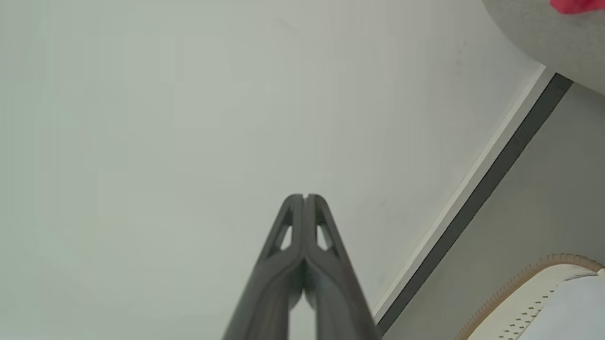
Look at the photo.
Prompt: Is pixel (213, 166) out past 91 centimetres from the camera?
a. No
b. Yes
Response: a

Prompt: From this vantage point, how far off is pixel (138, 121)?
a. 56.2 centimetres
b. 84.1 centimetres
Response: a

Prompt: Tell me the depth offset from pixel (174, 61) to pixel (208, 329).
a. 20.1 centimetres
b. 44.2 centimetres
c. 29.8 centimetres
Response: c

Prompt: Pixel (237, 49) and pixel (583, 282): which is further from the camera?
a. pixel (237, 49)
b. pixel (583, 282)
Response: a

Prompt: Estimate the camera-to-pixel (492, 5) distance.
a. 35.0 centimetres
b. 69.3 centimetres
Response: a

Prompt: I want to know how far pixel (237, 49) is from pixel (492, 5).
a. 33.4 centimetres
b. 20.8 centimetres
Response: a

